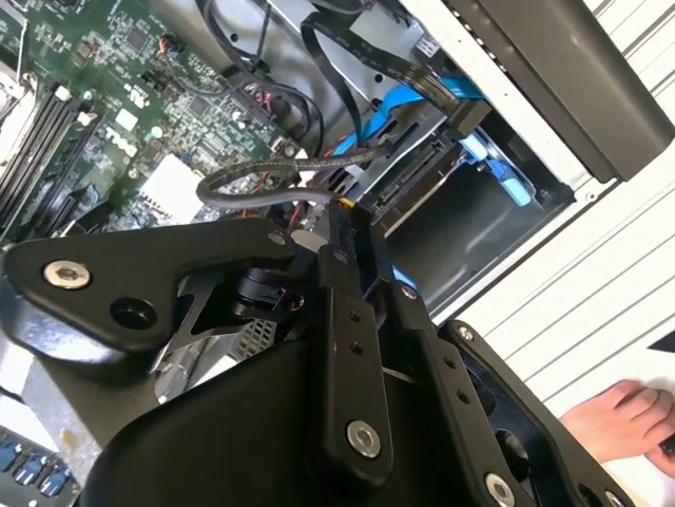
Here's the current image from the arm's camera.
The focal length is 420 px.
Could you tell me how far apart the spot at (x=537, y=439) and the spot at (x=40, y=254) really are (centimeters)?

10.5 cm.

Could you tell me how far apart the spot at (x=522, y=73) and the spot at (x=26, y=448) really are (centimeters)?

41.2 cm.

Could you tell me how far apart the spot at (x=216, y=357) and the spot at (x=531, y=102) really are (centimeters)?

20.7 cm.

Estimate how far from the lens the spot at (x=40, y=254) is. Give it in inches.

2.8 in.

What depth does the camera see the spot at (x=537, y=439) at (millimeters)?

91 mm.

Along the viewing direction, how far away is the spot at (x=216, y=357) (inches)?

9.6 in.

